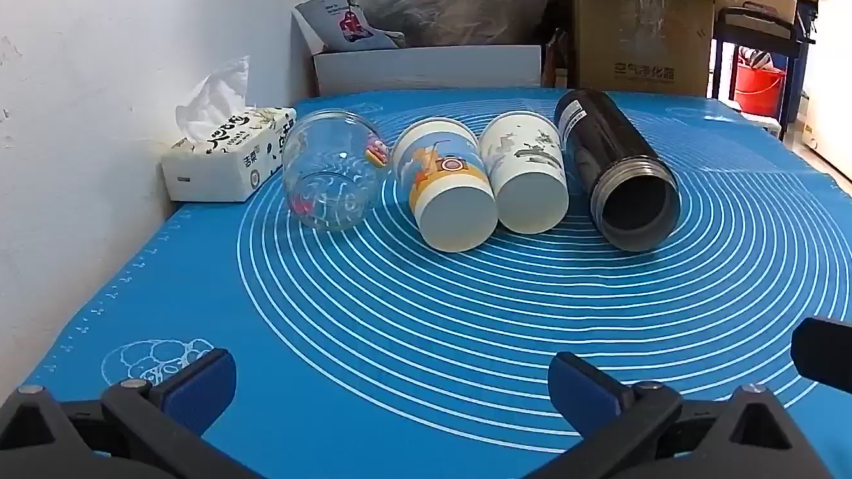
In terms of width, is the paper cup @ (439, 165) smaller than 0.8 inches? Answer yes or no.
No.
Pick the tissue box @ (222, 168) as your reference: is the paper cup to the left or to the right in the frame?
right
